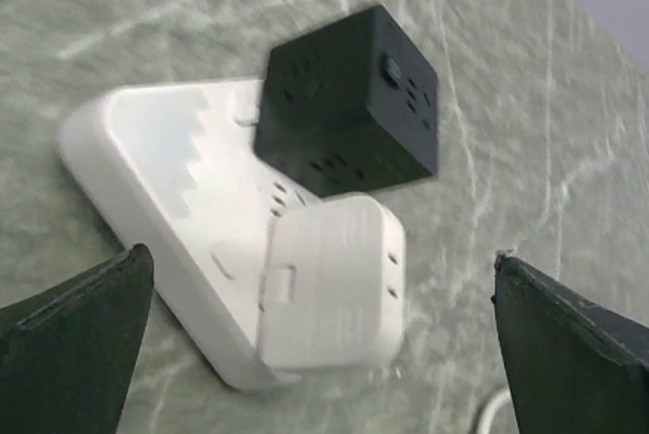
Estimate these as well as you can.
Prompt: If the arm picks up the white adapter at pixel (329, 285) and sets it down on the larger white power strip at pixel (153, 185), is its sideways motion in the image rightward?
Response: no

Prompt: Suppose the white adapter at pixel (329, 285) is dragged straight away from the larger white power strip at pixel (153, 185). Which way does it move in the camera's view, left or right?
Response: right

